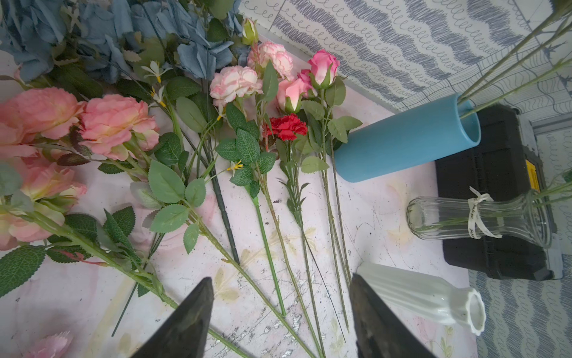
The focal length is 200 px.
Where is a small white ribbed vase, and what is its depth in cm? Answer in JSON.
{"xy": [412, 290], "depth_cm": 30.9}
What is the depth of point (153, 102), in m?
0.259
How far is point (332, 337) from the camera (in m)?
0.358
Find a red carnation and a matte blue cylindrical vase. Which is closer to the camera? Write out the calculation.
Red carnation: pixel (287, 126), depth ~ 31.4 cm
Matte blue cylindrical vase: pixel (426, 133), depth ~ 27.6 cm
Depths: 27.6 < 31.4
Answer: matte blue cylindrical vase
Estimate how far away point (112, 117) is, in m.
0.199
